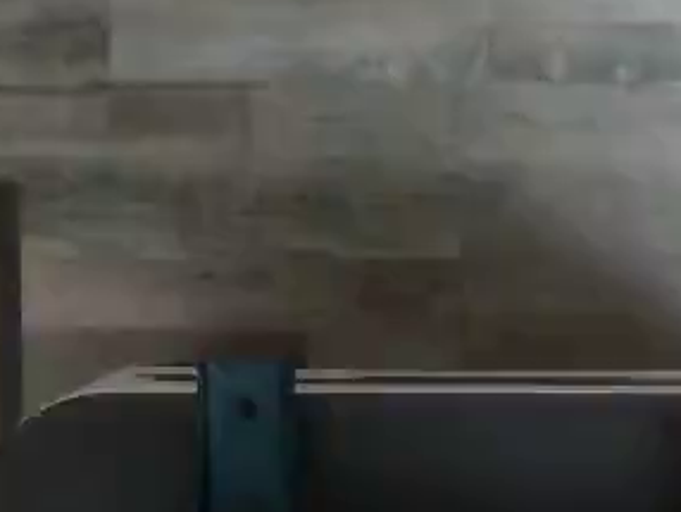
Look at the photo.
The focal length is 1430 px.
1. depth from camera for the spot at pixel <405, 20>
I'd estimate 99.4 centimetres.
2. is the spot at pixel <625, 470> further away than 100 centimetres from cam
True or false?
False
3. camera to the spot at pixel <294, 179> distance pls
Its depth is about 100.5 centimetres.
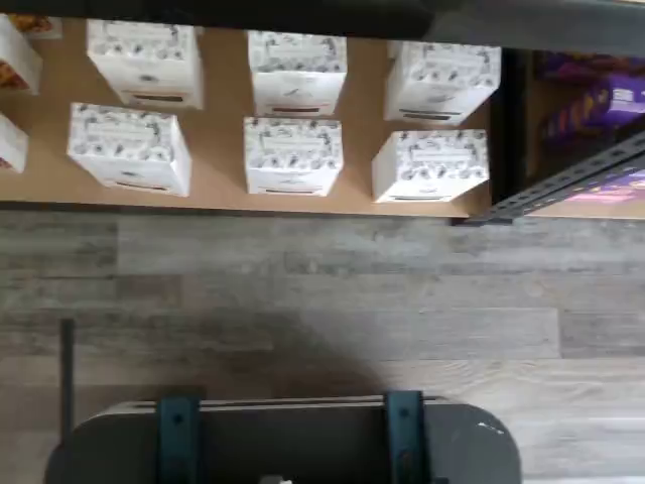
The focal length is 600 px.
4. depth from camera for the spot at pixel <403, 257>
I'd estimate 102.3 centimetres.
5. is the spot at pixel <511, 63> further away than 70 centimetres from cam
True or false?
True
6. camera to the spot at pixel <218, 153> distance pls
Its depth is about 94.0 centimetres.
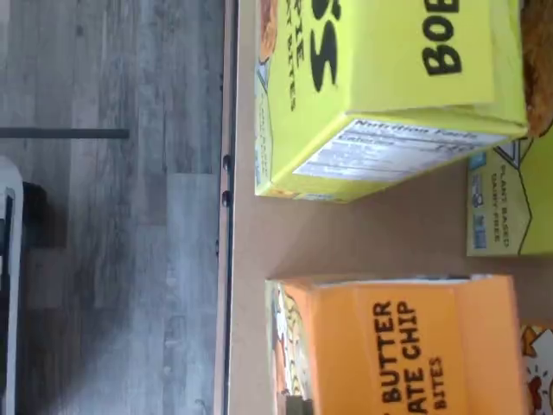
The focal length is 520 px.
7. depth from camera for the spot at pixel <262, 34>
I'd estimate 23.5 centimetres.
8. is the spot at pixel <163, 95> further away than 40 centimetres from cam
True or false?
True
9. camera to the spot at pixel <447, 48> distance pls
Its depth is about 12.2 centimetres.
